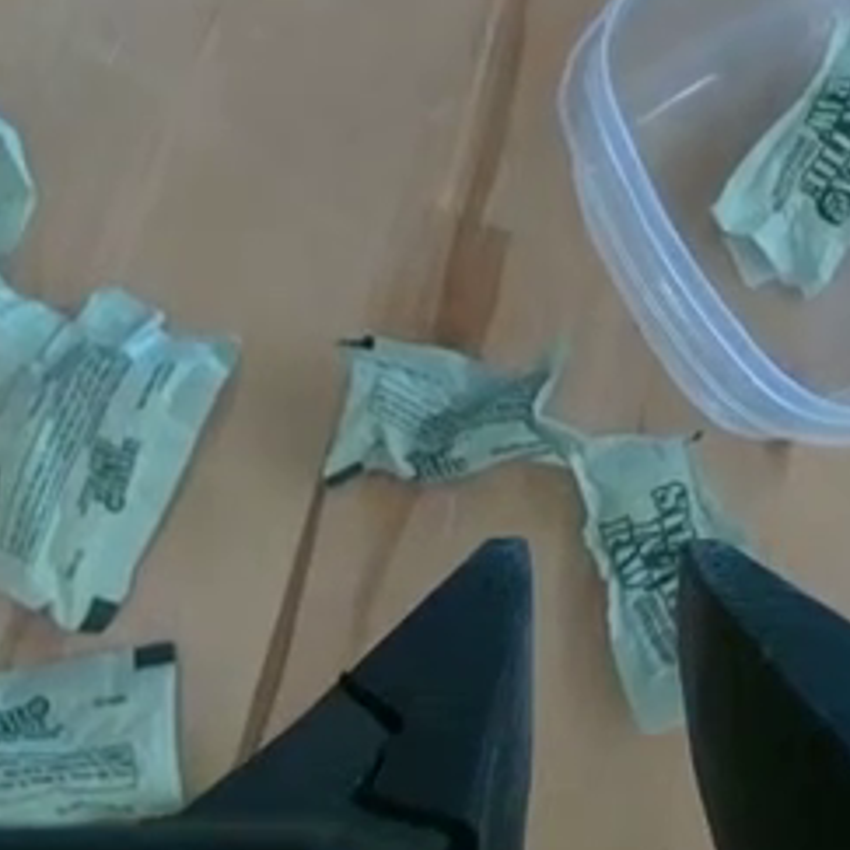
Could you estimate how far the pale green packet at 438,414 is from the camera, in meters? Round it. 0.21
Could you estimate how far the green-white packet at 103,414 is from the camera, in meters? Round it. 0.19
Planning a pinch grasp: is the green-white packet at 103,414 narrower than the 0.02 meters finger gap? No.
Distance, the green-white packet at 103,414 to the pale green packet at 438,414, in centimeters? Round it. 6
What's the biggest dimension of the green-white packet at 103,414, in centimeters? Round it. 5
